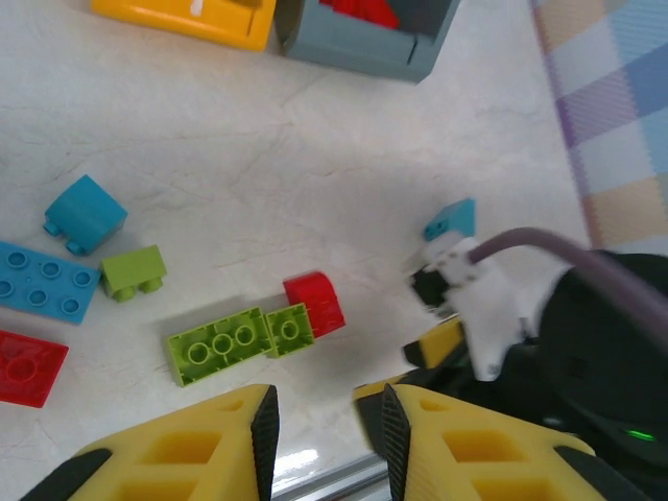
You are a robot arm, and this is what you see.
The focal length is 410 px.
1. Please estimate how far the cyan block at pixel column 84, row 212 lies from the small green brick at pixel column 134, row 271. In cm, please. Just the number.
4.4
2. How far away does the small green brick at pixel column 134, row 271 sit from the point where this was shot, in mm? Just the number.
235
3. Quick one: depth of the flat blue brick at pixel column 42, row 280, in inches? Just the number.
8.7
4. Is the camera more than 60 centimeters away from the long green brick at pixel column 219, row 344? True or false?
False.
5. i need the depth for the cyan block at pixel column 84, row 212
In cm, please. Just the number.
23.1
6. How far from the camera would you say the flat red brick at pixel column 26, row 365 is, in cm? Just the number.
20.7
